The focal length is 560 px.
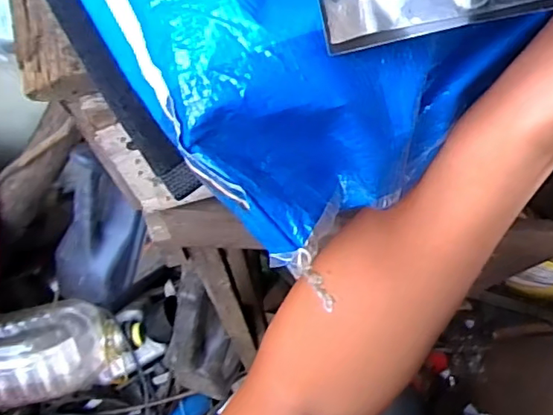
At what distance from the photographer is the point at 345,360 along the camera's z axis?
29.6cm

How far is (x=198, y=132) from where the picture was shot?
0.19m

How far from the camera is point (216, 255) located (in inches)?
17.73

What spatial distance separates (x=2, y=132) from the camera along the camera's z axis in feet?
3.12

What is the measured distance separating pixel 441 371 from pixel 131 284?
551 millimetres

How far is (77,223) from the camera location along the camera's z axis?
2.878 feet

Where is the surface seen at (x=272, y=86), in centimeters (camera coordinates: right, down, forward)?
(-0.1, -4.0, 18.7)

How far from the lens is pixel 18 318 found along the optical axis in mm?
924

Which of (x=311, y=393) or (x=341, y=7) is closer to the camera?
(x=341, y=7)

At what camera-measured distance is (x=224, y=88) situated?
0.18 metres

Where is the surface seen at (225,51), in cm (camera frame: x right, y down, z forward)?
(-1.6, -5.1, 18.5)

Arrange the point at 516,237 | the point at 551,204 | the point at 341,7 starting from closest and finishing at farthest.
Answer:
the point at 341,7 < the point at 516,237 < the point at 551,204

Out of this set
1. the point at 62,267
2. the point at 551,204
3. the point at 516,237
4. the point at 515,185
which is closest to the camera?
the point at 515,185

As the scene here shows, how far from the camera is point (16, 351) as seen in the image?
0.93m

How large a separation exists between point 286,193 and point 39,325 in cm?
83.4

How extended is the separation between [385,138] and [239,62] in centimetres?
6.2

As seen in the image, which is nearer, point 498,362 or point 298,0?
point 298,0

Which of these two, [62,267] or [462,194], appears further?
[62,267]

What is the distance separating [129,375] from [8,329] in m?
0.20

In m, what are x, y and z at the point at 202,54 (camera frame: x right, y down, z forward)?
(-0.023, -0.050, 0.186)

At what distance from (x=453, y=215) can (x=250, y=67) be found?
113 millimetres

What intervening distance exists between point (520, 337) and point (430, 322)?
2.527 ft

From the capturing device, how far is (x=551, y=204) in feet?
2.66
